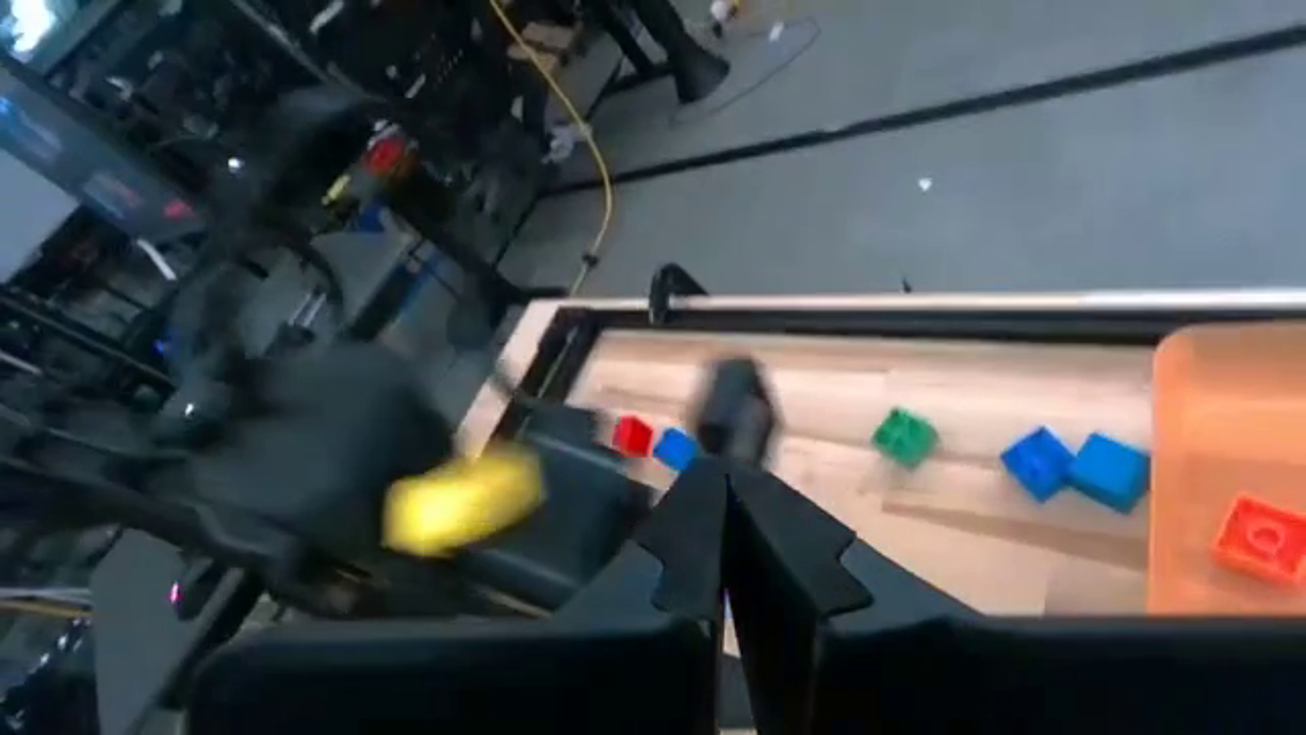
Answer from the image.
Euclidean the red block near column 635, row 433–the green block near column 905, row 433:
25.5 cm
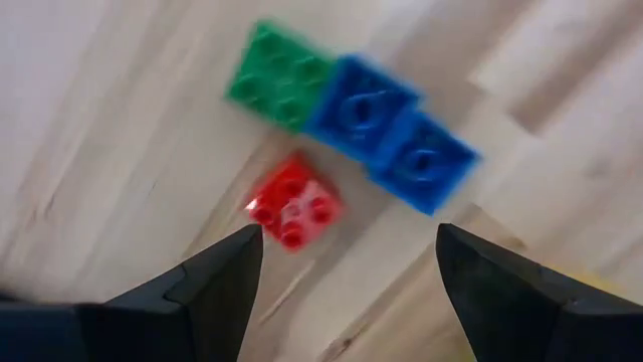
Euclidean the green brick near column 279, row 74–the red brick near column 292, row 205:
5.2 cm
